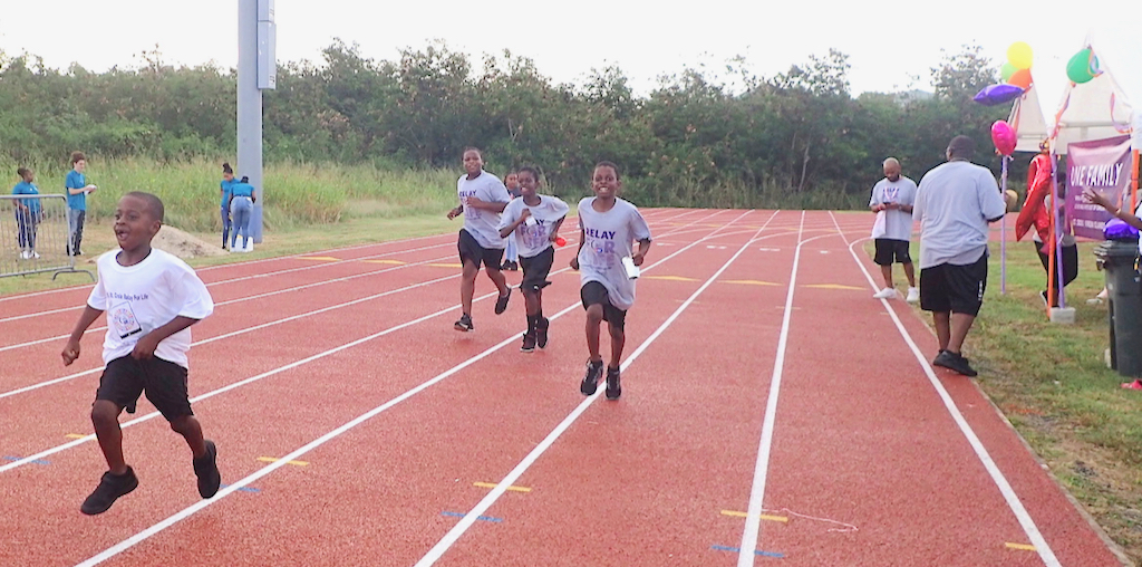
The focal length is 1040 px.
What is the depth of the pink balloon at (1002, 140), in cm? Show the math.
Endpoints: (1003, 120), (1003, 155)
Real size: about 37.0 cm
Size in pixels = 155 - 120 = 35 px
Depth = focal length * real size / size in pixels = 1040 * 37.0 / 35 = 1099.4 cm
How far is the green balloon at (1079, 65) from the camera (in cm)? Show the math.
Endpoints: (1082, 48), (1082, 83)
Real size: about 32.1 cm
Size in pixels = 83 - 48 = 35 px
Depth = focal length * real size / size in pixels = 1040 * 32.1 / 35 = 953.8 cm
